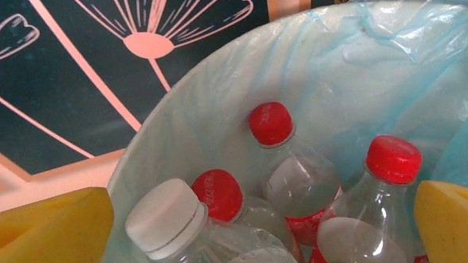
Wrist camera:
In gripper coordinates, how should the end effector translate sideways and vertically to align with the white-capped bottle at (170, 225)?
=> Left 3.7 cm / down 3.7 cm.
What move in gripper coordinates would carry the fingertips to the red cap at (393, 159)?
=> Right 7.3 cm / down 4.0 cm / forward 6.7 cm.
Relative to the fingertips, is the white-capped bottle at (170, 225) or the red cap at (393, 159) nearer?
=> The white-capped bottle.
